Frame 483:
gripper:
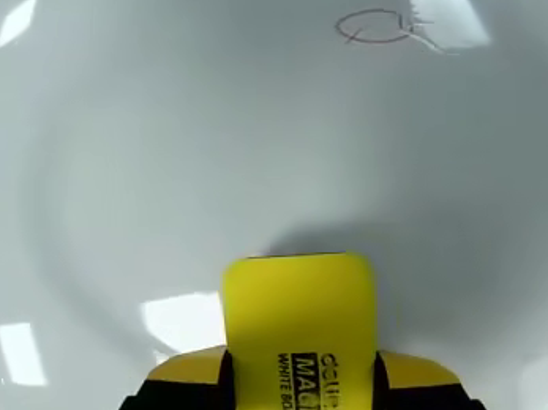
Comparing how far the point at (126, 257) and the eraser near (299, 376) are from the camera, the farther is the point at (126, 257).
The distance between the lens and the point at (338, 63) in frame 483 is 155 mm.
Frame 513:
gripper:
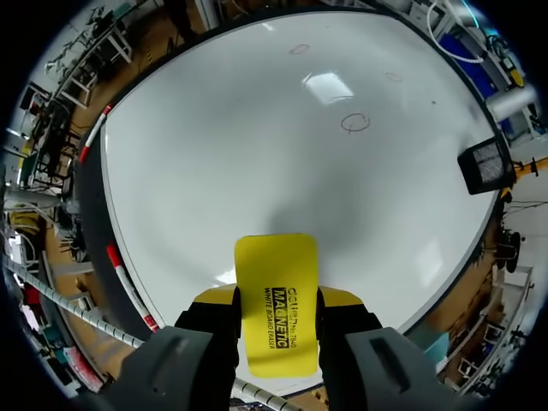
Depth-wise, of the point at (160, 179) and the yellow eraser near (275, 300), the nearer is the yellow eraser near (275, 300).
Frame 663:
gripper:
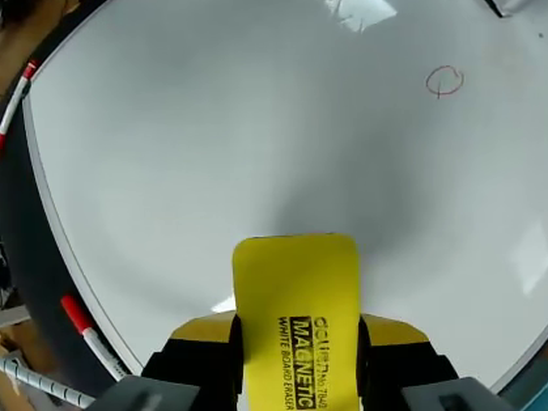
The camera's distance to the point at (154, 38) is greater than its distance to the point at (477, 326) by 40 mm.
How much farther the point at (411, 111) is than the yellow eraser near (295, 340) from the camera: 79 mm.
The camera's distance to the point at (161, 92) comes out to 197 mm.
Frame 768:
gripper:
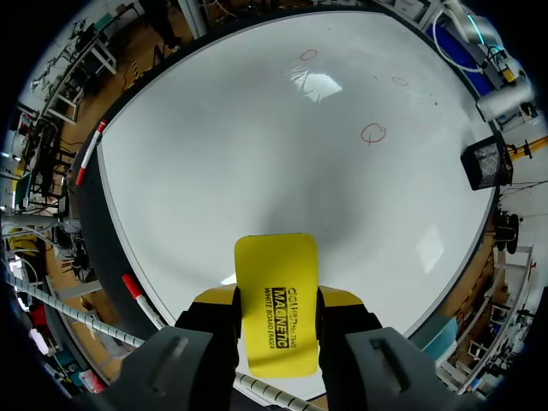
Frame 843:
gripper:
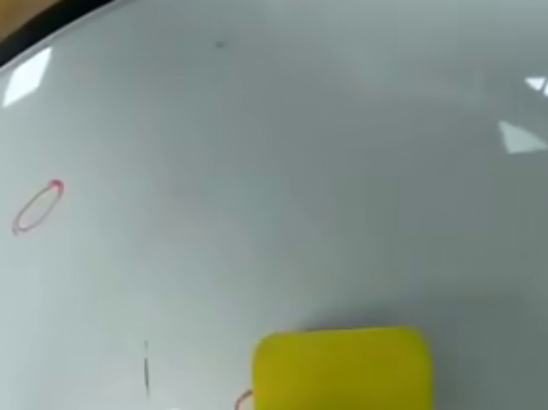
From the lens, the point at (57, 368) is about 148 mm away.
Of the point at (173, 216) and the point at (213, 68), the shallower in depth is the point at (173, 216).
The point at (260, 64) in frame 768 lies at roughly 198 mm from the camera.
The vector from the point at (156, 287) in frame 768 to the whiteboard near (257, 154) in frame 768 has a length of 207 mm.
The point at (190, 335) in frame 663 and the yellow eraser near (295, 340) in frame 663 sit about 40 mm from each other.
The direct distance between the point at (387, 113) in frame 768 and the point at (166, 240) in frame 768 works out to 330 mm.
